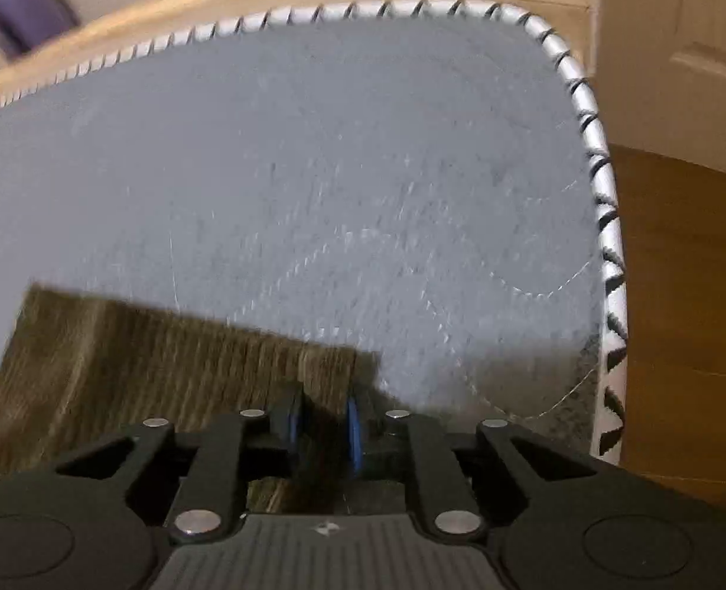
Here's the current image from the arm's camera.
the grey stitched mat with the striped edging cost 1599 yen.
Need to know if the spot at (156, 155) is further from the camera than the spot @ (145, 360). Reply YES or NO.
YES

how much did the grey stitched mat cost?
1599 yen

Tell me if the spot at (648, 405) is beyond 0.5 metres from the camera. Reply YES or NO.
YES

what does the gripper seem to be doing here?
folding or moving a cloth

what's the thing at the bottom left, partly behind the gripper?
a brownish ribbed piece of fabric

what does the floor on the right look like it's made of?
it looks like it's made of brown wood.

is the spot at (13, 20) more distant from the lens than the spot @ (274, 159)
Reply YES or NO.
YES

